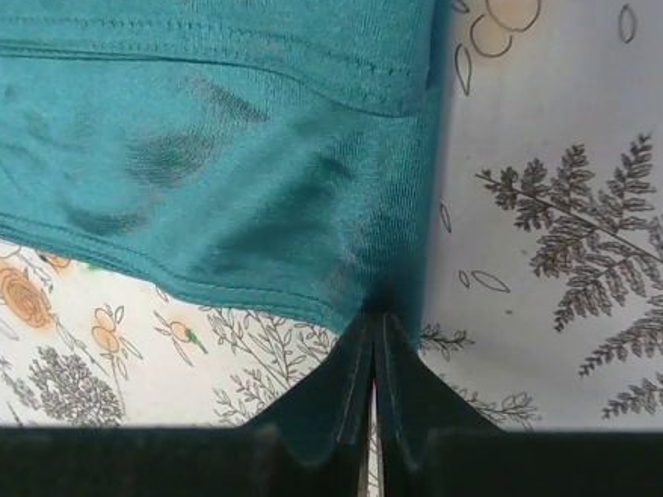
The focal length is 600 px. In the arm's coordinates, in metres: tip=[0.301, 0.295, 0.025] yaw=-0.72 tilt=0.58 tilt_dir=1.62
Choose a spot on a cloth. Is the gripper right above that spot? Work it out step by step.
Cloth: at (169, 85)
Going straight down, the gripper lands at: (385, 313)
Gap right in the image ≈ -0.059 m
Gap up in the image ≈ 0.055 m
Image right, in the arm's axes = (cos(yaw), sin(yaw)) = (cos(-0.72), sin(-0.72)) = (0.752, -0.659)
Image up, in the arm's axes = (-sin(yaw), cos(yaw)) = (0.659, 0.752)
Move = gap right × image right + gap up × image up = -0.059 × (0.752, -0.659) + 0.055 × (0.659, 0.752) = (-0.008, 0.080) m
Goal = tip + move = (0.301, 0.295) + (-0.008, 0.080) = (0.293, 0.375) m
Distance to move = √((-0.008)² + 0.080²) = 0.080 m
Lined up (within 0.02 m)? 0.080 ≥ 0.02, so no
